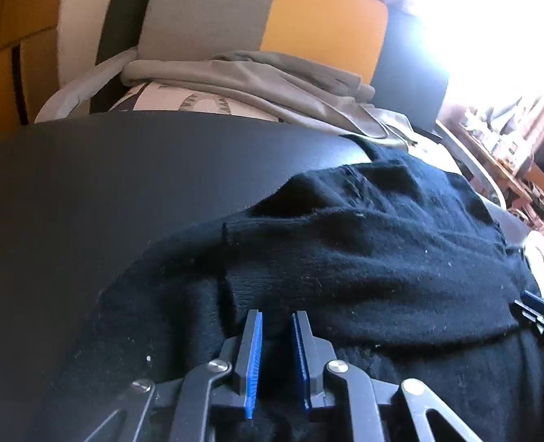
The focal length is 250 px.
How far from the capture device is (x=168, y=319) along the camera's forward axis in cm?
10.5

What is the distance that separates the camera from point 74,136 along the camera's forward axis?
202 mm

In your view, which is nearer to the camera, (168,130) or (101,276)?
(101,276)

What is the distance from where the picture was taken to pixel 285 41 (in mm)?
616

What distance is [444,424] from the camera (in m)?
0.039

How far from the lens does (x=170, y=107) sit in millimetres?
452

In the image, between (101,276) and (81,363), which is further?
(101,276)

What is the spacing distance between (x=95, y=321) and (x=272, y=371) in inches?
3.65

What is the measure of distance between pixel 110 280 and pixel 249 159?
15.7 centimetres

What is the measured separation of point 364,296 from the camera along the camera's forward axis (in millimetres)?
126

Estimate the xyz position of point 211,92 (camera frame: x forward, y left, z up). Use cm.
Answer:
(50.5, 13.5, 29.6)

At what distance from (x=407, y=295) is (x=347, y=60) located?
0.799m

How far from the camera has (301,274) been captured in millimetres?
125

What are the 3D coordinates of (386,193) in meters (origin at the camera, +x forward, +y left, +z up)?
(0.216, -0.107, 0.028)

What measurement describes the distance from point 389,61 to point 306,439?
3.194ft

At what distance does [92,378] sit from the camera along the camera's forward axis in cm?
7.5

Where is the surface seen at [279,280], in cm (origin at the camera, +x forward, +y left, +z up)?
(12.3, -0.4, -3.0)

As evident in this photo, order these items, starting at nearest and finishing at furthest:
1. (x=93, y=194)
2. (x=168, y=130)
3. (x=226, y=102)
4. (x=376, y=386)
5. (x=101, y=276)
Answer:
(x=376, y=386), (x=101, y=276), (x=93, y=194), (x=168, y=130), (x=226, y=102)

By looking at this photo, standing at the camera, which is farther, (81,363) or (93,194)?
(93,194)

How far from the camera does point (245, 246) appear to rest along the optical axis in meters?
0.130

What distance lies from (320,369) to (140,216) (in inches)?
5.74

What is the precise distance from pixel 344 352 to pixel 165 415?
8.9 centimetres

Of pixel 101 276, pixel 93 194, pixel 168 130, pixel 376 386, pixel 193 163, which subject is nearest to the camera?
pixel 376 386
